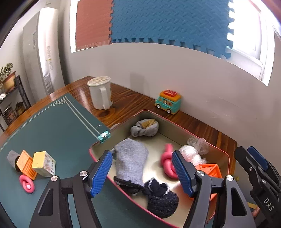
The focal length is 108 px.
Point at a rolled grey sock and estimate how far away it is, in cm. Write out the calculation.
Pixel: (145, 130)
Edges: (130, 128), (158, 127)
Size in the image = √((158 - 130)² + (128 - 127)²) = 28 px
Actual size ≈ 6.7 cm
Depth = focal length · actual size / size in the image = 108 · 6.7 / 28 = 25.8 cm
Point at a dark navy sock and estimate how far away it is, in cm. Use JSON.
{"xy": [161, 198], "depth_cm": 13.2}
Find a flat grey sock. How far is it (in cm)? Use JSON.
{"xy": [132, 158], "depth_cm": 17.0}
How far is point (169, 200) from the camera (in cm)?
12.6
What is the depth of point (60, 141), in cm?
25.2
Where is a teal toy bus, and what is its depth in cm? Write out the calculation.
Pixel: (167, 101)
Edges: (159, 95), (180, 106)
Size in the image = √((180 - 159)² + (106 - 95)²) = 24 px
Actual size ≈ 8.2 cm
Depth = focal length · actual size / size in the image = 108 · 8.2 / 24 = 36.9 cm
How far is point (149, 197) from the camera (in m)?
0.14
